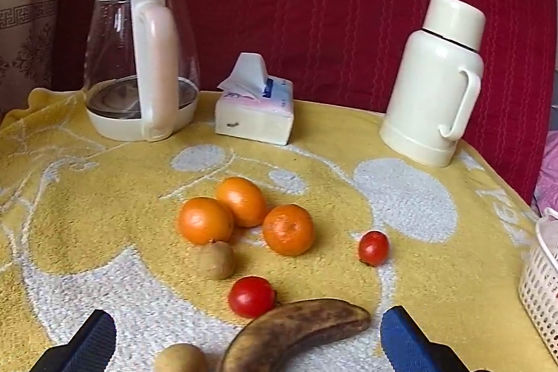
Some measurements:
A vertical partition drawn in the image halfway between the tissue pack and the cream thermos splits the picture in two. Which part holds the tissue pack: left or right? left
Which of the tissue pack or the brown-spotted banana survives longer if the picture is cropped upward from its bottom? the tissue pack
Counting the cream thermos and the brown-spotted banana, how many lie further left in the image than the brown-spotted banana: none or one? none
A caption banner slides in from one edge of the photo. From which edge, top or bottom, must it come to cover the brown-spotted banana before the tissue pack? bottom
